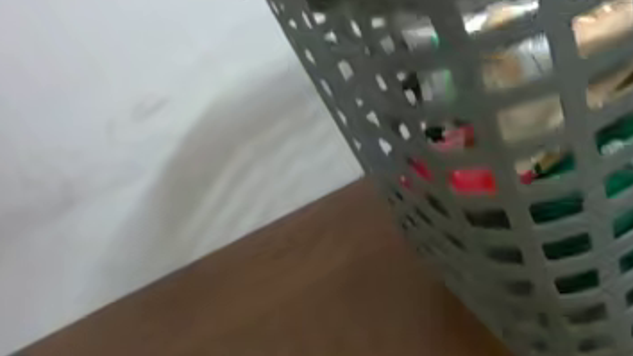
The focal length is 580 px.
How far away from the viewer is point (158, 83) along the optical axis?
0.58 meters

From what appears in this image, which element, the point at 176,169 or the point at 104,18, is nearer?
the point at 104,18

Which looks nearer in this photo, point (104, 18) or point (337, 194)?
point (104, 18)

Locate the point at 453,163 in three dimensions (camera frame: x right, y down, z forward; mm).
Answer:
(55, -6, 228)

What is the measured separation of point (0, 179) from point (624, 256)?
1.839ft

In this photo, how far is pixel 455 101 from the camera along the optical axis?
0.20 meters

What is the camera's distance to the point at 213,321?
538 mm

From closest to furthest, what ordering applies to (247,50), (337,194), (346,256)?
1. (346,256)
2. (247,50)
3. (337,194)

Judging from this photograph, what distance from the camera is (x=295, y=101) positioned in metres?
0.61

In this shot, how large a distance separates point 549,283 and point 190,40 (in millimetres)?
436

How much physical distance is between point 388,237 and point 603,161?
0.33 m

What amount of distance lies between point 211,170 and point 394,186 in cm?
31.2

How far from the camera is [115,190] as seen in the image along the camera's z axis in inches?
24.16

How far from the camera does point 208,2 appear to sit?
0.57m

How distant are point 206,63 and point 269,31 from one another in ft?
0.23

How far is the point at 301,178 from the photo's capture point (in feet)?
2.12

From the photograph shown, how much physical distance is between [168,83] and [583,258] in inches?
17.77

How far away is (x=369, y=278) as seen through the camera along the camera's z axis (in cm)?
49.2

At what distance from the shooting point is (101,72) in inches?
22.55

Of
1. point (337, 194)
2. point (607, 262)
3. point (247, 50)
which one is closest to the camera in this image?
point (607, 262)

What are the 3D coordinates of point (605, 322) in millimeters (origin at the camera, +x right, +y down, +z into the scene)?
(137, 69, 264)

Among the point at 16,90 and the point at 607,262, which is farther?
the point at 16,90

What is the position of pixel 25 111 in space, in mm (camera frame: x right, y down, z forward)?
(-275, -63, 574)
